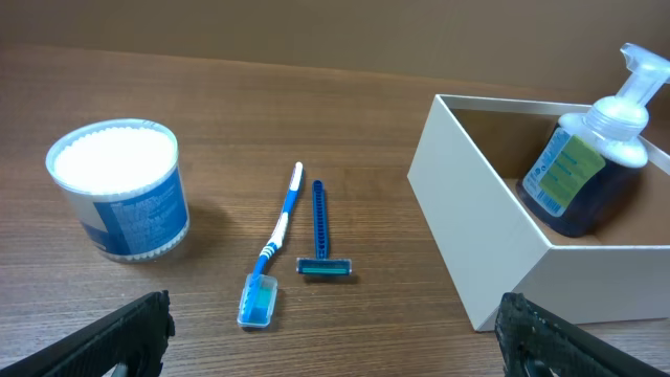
- You're trying to reach the bottle. Move left or right? Answer in JSON.
- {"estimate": "right"}
- How far must the jaws travel forward to reach the level of the bottle, in inches? Answer in JSON.
- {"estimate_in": 8.4}
